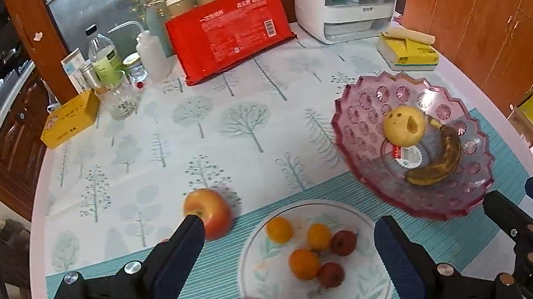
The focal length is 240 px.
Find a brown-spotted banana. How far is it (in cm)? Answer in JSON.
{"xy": [440, 163], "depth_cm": 31.6}
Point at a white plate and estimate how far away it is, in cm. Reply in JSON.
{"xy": [367, 293], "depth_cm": 25.8}
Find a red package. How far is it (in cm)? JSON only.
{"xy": [229, 37], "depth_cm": 46.4}
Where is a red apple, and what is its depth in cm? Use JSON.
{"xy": [208, 213], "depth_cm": 27.4}
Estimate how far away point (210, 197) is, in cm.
28.1
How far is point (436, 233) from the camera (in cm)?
29.3
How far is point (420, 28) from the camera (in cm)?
176.6
